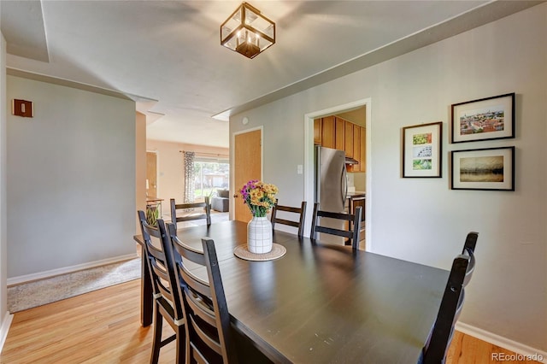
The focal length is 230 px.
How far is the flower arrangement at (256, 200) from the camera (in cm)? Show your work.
Edge pixels: (240, 192), (277, 192)
Physical size ≈ 24.6 cm
Apparent size = 277 − 240 = 37 px
Depth = focal length × physical size / apparent size = 230 × 24.6 / 37 = 152.9 cm
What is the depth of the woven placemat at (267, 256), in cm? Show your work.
Edge pixels: (233, 253), (286, 251)
Physical size ≈ 33.4 cm
Apparent size = √((286 − 233)² + (253 − 251)²) = 53 px
Depth = focal length × physical size / apparent size = 230 × 33.4 / 53 = 144.9 cm
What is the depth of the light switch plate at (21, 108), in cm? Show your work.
Edge pixels: (12, 108), (33, 108)
Physical size ≈ 23.5 cm
Apparent size = 33 − 12 = 21 px
Depth = focal length × physical size / apparent size = 230 × 23.5 / 21 = 257.4 cm
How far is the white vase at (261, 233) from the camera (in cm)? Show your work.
Edge pixels: (259, 216), (259, 254)
Physical size ≈ 24.0 cm
Apparent size = 254 − 216 = 38 px
Depth = focal length × physical size / apparent size = 230 × 24.0 / 38 = 145.3 cm
